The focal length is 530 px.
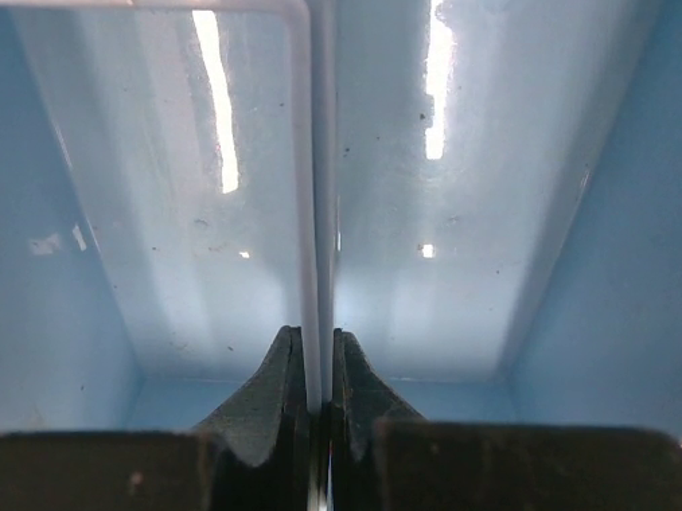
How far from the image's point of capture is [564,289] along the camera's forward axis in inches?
6.46

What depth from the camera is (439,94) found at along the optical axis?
129mm

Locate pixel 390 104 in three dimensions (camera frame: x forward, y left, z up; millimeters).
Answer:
(130, -12, 37)

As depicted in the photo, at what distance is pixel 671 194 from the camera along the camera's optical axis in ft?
0.396

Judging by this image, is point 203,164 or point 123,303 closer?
point 203,164

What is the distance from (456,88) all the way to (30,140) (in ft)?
0.339

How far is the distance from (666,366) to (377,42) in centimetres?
10.0

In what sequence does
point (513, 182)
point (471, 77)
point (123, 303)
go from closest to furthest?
point (471, 77), point (513, 182), point (123, 303)

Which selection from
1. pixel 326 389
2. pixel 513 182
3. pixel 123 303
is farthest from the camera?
pixel 123 303

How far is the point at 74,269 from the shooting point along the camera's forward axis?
147mm

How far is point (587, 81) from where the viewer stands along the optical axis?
0.128 metres

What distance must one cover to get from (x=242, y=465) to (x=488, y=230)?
0.129 meters

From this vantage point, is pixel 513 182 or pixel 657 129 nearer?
pixel 657 129

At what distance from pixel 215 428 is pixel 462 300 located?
118mm

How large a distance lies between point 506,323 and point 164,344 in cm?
12.0

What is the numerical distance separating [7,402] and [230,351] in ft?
0.256

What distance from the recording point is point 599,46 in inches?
4.79

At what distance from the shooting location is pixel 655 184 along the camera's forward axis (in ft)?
0.412

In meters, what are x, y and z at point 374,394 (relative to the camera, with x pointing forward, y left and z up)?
(0.093, -0.006, -0.025)

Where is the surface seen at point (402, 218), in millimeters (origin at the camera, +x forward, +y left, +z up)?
(154, -18, 11)

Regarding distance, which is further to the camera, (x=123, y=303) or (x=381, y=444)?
(x=123, y=303)

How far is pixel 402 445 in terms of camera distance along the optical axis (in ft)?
0.110

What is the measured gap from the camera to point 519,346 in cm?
19.2
